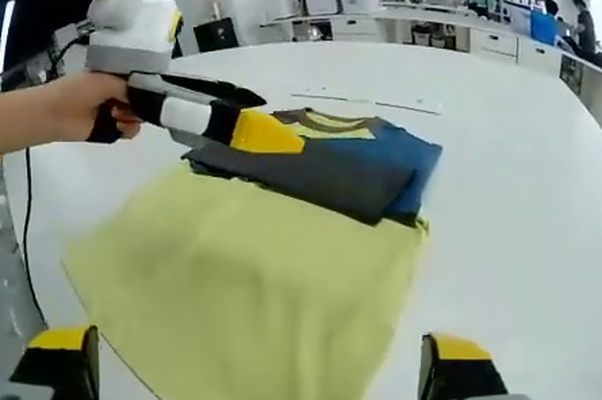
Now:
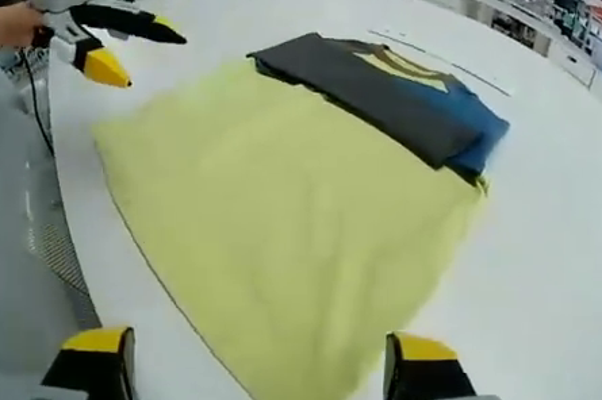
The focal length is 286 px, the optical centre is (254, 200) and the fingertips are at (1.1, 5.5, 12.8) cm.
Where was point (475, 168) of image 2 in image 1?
[411, 210]
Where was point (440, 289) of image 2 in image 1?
[398, 336]
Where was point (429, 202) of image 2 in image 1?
[371, 258]
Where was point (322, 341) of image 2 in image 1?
out of view
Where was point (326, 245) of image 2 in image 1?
[283, 327]
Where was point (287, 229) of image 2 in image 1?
[246, 321]
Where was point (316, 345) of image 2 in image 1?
out of view
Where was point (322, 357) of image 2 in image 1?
out of view
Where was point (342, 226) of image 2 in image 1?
[294, 307]
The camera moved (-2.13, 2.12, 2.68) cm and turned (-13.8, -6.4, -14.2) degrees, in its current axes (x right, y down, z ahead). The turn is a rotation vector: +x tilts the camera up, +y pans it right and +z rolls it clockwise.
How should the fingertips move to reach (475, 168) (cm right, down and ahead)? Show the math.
Match in image 1: (411, 210)
Lens distortion: too large to triangulate
Depth ≈ 19.8 cm
Right of the camera ≈ 19.6 cm
Down from the camera ≈ -2.9 cm
Offset = (right, down, depth) - fingertips = (19.6, -2.9, 19.8) - (1.1, 5.5, 12.8) = (18.5, -8.4, 7.0) cm
Between the fingers? no
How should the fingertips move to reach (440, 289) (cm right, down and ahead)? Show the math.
Match in image 1: (398, 336)
Lens distortion: too large to triangulate
Depth ≈ 14.9 cm
Right of the camera ≈ 11.9 cm
Down from the camera ≈ 5.7 cm
Offset = (right, down, depth) - fingertips = (11.9, 5.7, 14.9) - (1.1, 5.5, 12.8) = (10.8, 0.2, 2.1) cm
Between the fingers? no
